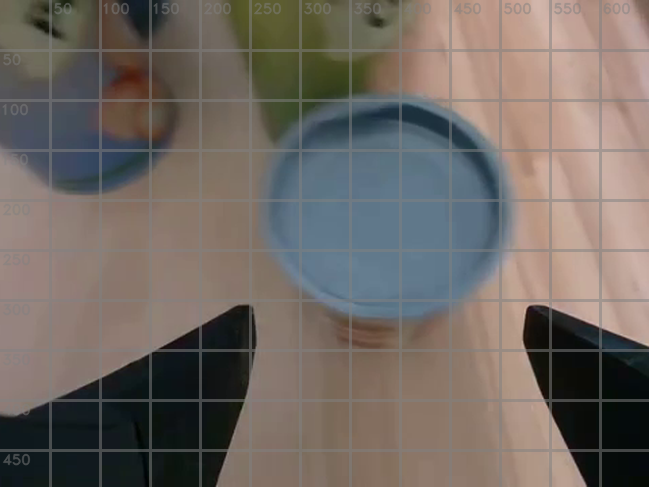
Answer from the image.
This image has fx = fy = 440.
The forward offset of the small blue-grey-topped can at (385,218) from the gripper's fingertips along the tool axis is 1.6 cm.
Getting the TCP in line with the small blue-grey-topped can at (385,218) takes 0.2 cm to the left and 2.2 cm up.
